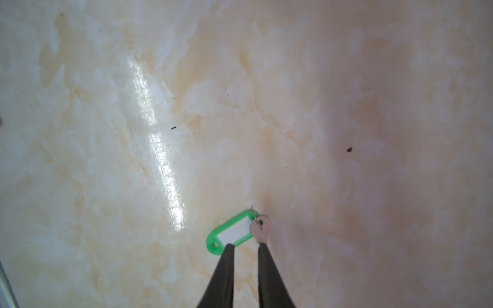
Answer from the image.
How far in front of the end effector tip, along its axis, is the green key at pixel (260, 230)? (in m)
0.039 m

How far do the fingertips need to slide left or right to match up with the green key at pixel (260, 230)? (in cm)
1.4 cm to the right

